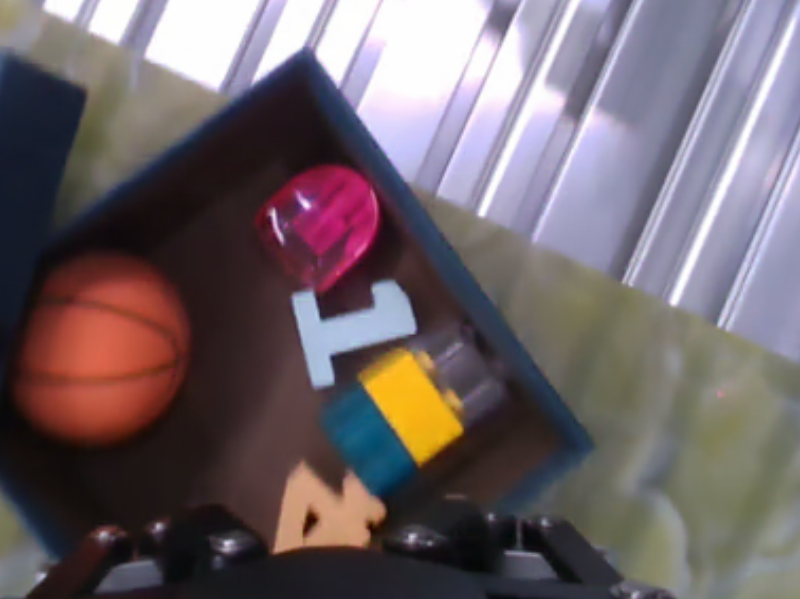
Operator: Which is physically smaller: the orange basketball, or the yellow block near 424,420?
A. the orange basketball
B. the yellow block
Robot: B.
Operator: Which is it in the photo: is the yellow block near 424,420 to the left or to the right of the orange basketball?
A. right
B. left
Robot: A.
